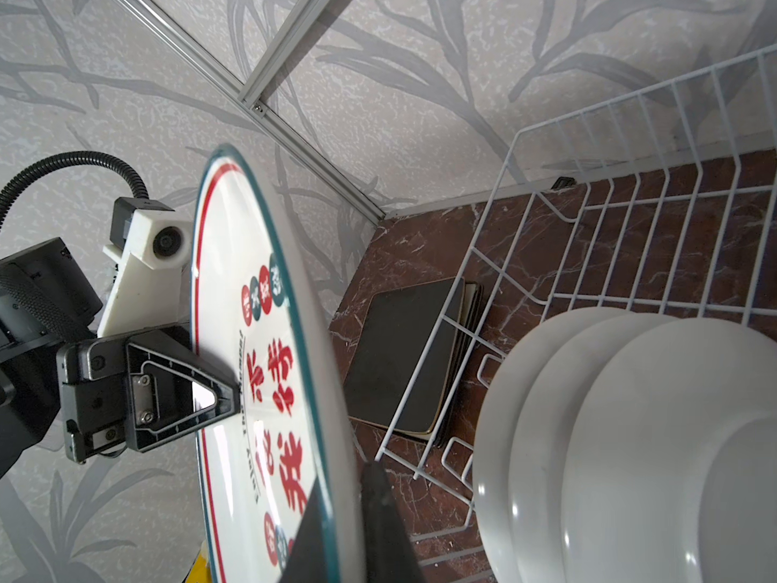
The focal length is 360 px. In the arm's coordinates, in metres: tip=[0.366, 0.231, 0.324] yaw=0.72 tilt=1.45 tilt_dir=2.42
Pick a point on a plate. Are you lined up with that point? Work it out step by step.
Plate: at (257, 369)
Going straight down, the gripper lands: below the image
Gap right in the image ≈ -0.049 m
Gap up in the image ≈ 0.059 m
Image right, in the arm's axes = (cos(yaw), sin(yaw)) = (cos(0.72), sin(0.72)) = (0.752, 0.659)
Image up, in the arm's axes = (-sin(yaw), cos(yaw)) = (-0.659, 0.752)
Move = gap right * image right + gap up * image up = -0.049 * (0.752, 0.659) + 0.059 * (-0.659, 0.752) = (-0.076, 0.012) m
Goal = tip + move = (0.366, 0.231) + (-0.076, 0.012) = (0.290, 0.243) m
Length of the move = sqrt((-0.076)^2 + 0.012^2) = 0.077 m
Lined up (within 0.02 m)? 0.077 >= 0.02, so no
